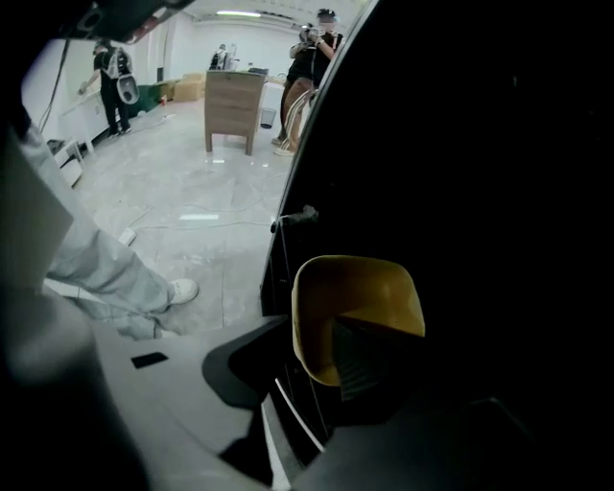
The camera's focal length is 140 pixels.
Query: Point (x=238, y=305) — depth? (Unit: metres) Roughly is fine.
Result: 0.62 m
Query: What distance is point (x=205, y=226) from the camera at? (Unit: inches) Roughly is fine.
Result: 29 in
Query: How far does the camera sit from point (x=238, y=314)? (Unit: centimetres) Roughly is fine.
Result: 60 cm
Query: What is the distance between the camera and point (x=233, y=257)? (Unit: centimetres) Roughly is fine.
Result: 71 cm
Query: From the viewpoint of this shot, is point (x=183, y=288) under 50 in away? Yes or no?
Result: Yes
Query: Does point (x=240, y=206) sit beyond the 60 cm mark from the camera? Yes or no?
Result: Yes
